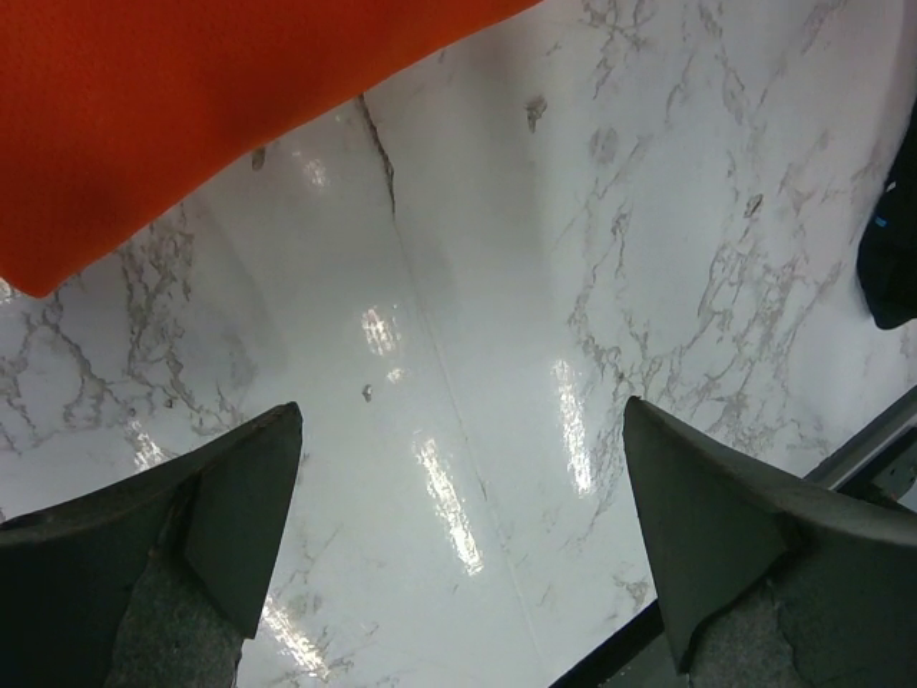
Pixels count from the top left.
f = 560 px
finger-to-orange cloth at (132, 99) gap ... 99 millimeters
